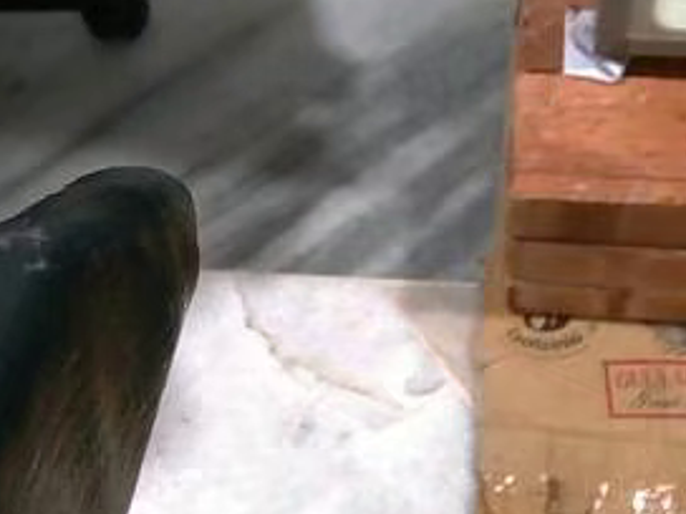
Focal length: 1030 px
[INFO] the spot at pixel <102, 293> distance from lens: 7.9 cm
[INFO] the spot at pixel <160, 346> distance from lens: 9.7 cm
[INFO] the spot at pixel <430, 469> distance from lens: 72.9 cm
